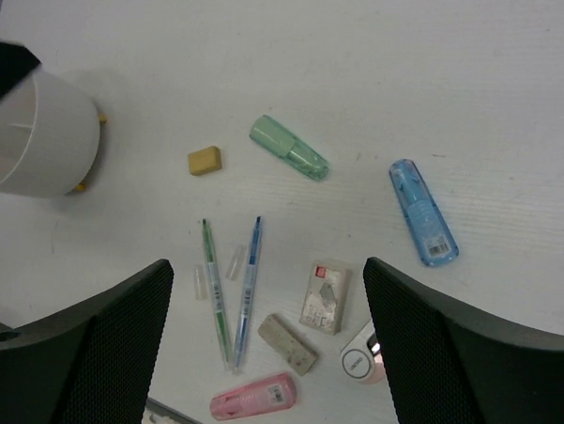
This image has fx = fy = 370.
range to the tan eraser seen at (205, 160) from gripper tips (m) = 0.241
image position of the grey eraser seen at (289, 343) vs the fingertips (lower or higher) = lower
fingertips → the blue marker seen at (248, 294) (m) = 0.196
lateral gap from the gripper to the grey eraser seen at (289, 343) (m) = right 0.017
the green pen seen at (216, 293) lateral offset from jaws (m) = left 0.051
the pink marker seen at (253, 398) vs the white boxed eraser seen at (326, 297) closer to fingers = white boxed eraser
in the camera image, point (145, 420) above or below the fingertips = below
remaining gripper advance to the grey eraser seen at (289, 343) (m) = 0.034
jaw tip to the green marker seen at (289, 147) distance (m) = 0.198
